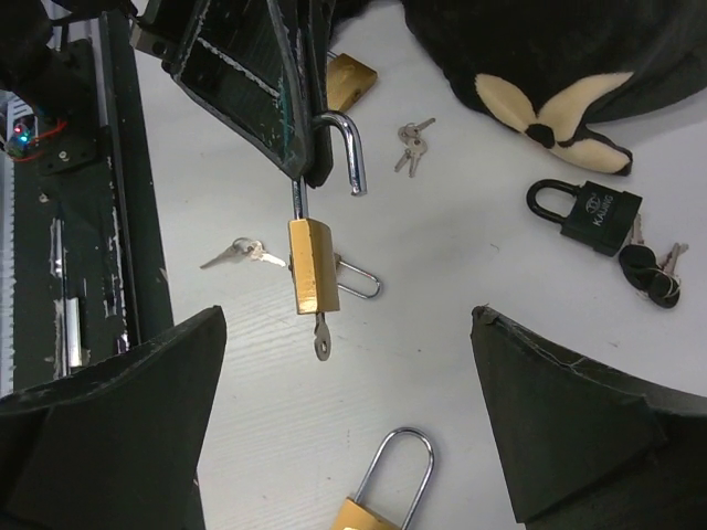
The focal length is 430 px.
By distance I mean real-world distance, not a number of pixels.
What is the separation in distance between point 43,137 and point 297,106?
0.47 m

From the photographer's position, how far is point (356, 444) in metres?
0.35

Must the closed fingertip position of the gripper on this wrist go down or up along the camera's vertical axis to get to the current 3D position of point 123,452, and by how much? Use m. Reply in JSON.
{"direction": "down", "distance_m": 0.019}

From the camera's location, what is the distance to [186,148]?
1.560 feet

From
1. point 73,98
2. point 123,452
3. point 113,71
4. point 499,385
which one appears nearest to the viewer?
point 123,452

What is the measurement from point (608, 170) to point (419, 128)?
18.1 centimetres

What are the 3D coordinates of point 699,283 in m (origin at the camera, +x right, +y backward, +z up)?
(0.291, -0.358, -0.014)

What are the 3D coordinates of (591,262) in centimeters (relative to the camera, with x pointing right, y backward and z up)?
(20.9, -37.6, 0.4)

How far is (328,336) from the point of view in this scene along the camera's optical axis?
0.19 metres

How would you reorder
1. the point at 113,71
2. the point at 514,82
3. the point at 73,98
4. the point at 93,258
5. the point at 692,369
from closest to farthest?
the point at 692,369
the point at 514,82
the point at 93,258
the point at 73,98
the point at 113,71

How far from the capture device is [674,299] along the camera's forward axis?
1.139 ft

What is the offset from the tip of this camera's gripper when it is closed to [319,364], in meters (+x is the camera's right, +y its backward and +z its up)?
(-0.027, -0.224, -0.068)

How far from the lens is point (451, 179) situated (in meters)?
0.42

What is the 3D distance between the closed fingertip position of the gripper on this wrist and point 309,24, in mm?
128

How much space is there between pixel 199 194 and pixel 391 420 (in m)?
0.30

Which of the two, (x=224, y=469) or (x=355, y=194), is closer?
(x=355, y=194)

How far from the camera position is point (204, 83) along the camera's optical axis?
19.8 cm

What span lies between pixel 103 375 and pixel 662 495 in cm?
10.0

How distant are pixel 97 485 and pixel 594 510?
0.09 meters

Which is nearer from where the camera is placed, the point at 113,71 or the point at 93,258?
the point at 93,258

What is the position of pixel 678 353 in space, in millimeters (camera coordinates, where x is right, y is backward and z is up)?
(260, -341, -70)

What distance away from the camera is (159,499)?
98 mm

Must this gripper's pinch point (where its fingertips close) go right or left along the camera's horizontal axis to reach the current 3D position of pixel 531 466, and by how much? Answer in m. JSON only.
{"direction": "right", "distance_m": 0.044}

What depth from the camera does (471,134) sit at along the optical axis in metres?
0.44

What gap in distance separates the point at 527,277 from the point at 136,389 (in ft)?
1.15

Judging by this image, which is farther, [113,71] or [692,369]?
[113,71]

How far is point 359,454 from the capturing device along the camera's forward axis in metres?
0.34
